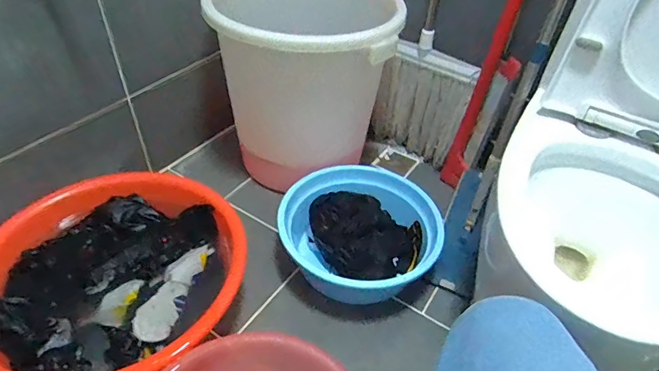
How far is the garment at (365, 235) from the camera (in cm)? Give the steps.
Edge pixels: (312, 235), (422, 235)
Actual span ≈ 26.0 cm
Span in pixels = 422 - 312 = 110 px
Focal length ≈ 440 px
Distance = focal length × actual span / span in pixels = 440 × 26.0 / 110 = 104.0 cm
